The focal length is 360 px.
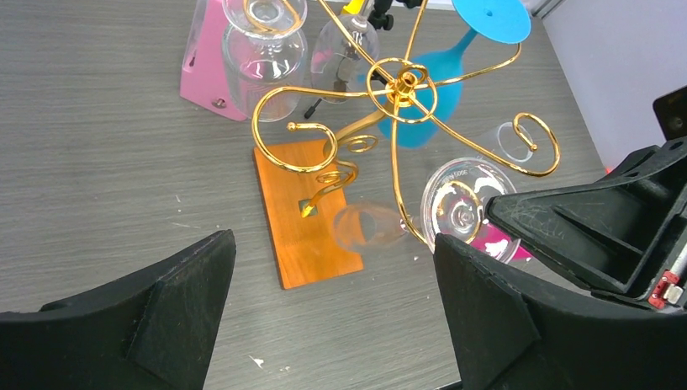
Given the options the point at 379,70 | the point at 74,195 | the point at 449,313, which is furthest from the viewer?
the point at 74,195

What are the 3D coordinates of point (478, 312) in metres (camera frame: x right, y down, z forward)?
(0.038, 0.033, 0.103)

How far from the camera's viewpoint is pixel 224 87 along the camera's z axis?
0.502 m

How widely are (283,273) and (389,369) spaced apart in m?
0.206

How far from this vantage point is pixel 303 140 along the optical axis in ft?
1.936

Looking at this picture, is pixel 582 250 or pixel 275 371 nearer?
pixel 582 250

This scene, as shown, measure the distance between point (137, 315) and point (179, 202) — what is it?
18.16 inches

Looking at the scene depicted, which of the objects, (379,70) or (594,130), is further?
(594,130)

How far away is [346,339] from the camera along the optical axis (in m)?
0.512

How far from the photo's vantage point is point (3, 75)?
1.580 feet

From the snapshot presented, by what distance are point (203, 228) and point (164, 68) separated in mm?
262

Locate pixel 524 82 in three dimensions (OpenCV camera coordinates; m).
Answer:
(0.400, -0.248, 0.803)

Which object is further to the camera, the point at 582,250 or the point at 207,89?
the point at 207,89

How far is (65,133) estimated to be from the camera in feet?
1.582

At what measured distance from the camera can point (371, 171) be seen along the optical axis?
2.003 feet

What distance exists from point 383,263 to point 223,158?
29.1 cm

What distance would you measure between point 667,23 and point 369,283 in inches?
29.63

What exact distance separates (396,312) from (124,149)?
45.7 cm

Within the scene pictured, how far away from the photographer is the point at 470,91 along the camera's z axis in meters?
0.743

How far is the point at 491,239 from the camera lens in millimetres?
220

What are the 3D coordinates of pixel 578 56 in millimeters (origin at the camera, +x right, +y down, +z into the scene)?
(550, -324, 849)

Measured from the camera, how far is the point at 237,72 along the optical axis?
0.279 m

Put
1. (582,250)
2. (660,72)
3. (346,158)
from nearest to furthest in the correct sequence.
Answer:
1. (582,250)
2. (346,158)
3. (660,72)
